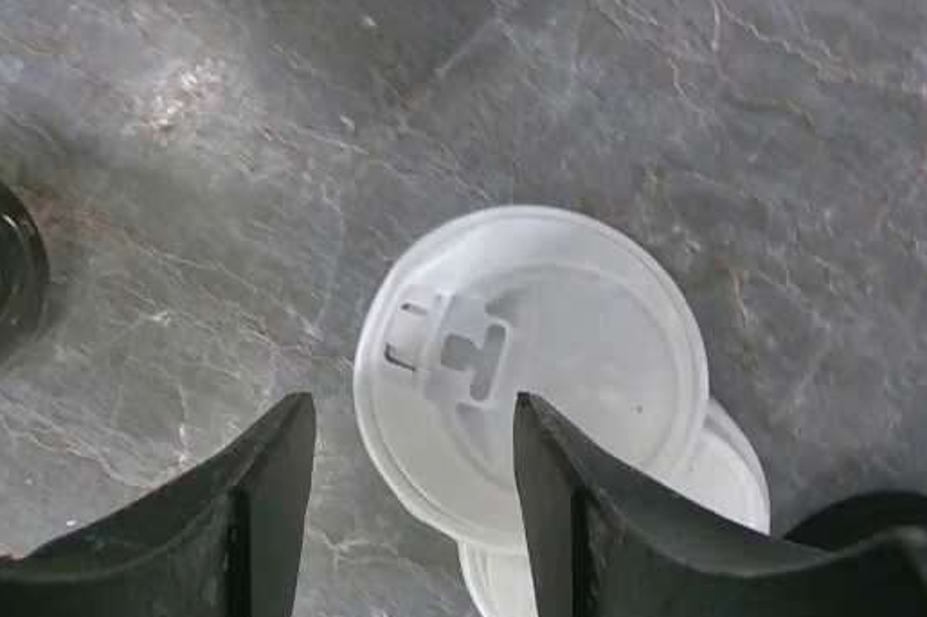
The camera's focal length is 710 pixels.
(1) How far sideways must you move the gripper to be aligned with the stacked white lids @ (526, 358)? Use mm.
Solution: 28 to the right
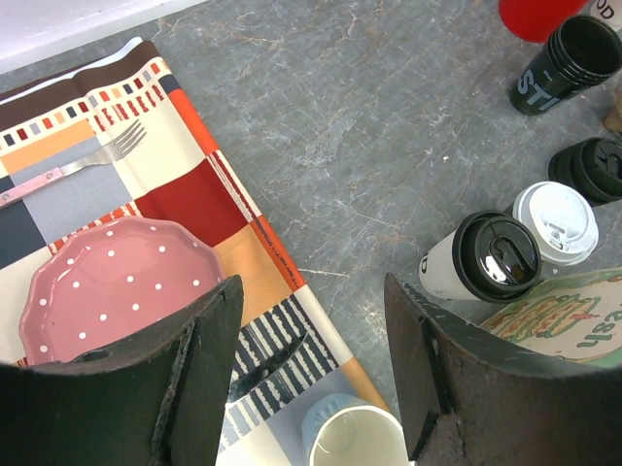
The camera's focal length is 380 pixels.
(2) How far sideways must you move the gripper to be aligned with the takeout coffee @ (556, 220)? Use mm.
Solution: 251 to the right
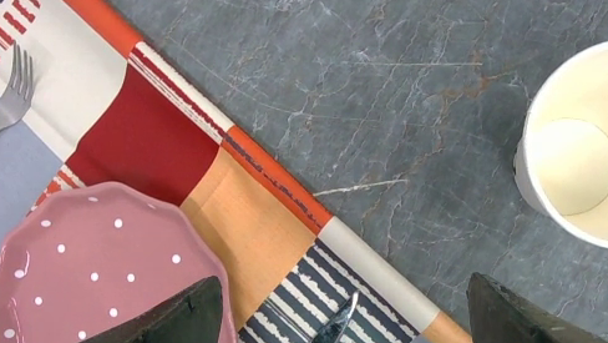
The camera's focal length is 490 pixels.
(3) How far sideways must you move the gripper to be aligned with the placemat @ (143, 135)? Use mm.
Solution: 147 to the left
